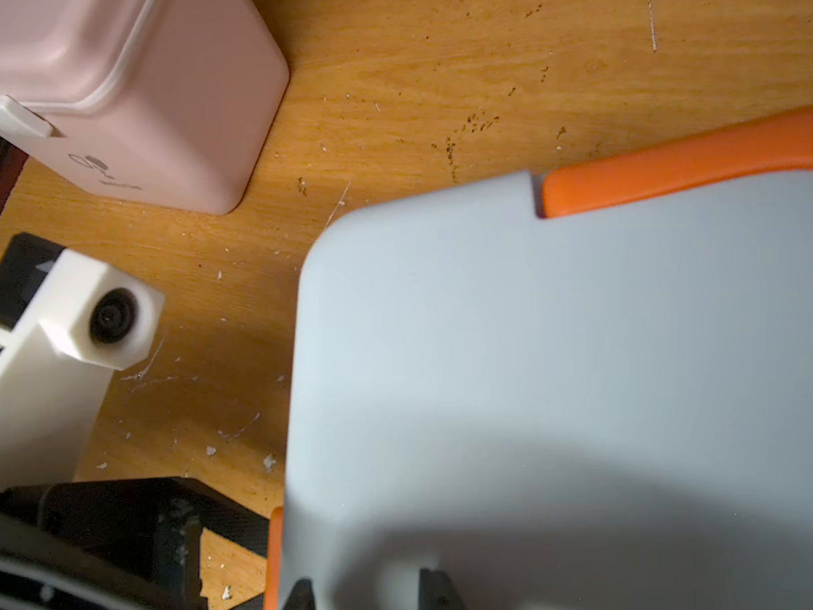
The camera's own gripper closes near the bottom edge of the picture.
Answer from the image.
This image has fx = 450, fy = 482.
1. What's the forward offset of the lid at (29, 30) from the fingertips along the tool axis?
Still 22.2 centimeters.
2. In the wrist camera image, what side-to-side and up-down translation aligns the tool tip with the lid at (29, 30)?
Needs 18.1 centimeters to the left and 12.2 centimeters up to point at the lid at (29, 30).
